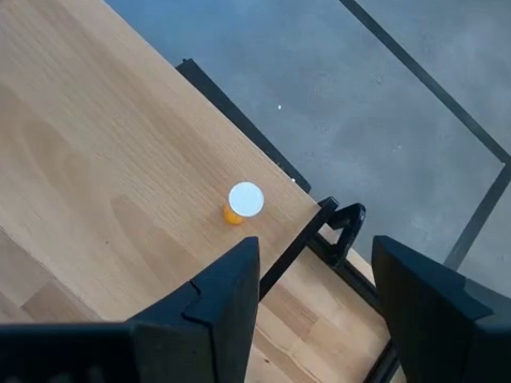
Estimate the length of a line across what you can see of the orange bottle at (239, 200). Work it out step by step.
Actual span ≈ 2.6 cm
Edges: (232, 187), (249, 217)
Span in pixels = √((249 − 232)² + (217 − 187)²) = 34 px
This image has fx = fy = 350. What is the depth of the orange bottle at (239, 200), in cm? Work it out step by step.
Depth = focal length × actual span / span in pixels = 350 × 2.6 / 34 = 26.8 cm
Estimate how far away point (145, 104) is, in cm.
32.3
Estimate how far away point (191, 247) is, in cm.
30.1
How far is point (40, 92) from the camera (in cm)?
30.0
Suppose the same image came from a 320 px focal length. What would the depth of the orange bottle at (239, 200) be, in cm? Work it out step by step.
Depth = focal length × actual span / span in pixels = 320 × 2.6 / 34 = 24.5 cm
